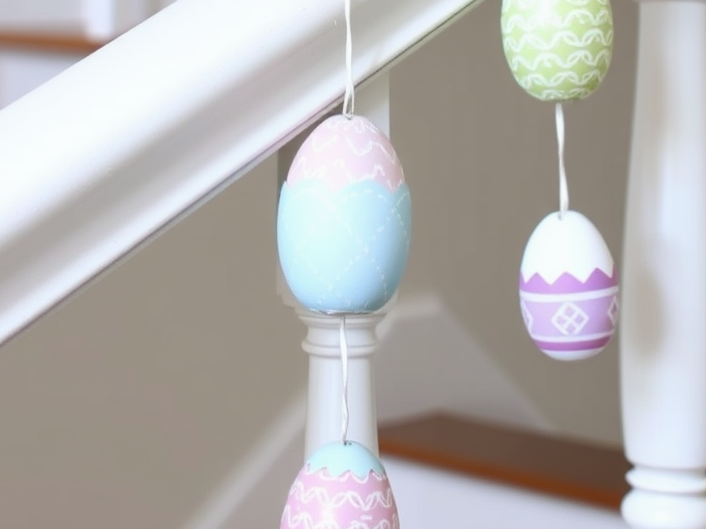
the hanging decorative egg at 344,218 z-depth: 32.0 inches
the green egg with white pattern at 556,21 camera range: 34.2 inches
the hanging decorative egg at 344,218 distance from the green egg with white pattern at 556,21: 4.7 inches
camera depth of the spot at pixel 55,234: 30.7 inches
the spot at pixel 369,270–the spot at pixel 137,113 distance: 4.0 inches
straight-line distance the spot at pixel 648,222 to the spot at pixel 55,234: 13.2 inches
